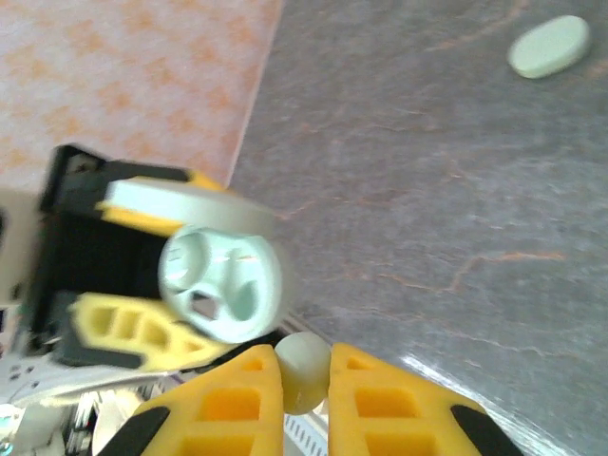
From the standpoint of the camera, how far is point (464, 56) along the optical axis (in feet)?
1.368

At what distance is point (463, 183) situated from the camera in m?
0.395

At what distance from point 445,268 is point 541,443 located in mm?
169

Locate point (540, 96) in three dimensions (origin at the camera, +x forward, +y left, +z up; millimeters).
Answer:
(354, -223, 124)

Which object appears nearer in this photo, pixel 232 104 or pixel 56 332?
pixel 56 332

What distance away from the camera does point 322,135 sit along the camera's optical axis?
1.852 ft

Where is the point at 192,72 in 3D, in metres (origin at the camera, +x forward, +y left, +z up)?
(0.717, 0.224, 0.296)

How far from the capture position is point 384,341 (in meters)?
0.432

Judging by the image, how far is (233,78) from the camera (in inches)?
30.41

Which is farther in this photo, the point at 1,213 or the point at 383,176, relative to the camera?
the point at 383,176

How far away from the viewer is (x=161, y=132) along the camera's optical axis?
0.712 meters

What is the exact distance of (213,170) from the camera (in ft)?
2.628

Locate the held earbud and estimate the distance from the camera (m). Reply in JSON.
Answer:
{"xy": [302, 366], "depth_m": 0.082}

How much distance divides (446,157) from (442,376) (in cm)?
23.5

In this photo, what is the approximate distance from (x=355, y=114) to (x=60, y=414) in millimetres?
1284

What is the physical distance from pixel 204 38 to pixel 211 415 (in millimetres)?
778

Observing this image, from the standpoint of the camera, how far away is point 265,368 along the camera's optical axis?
0.079m

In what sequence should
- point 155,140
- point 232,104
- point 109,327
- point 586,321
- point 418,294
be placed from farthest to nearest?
1. point 232,104
2. point 155,140
3. point 418,294
4. point 586,321
5. point 109,327
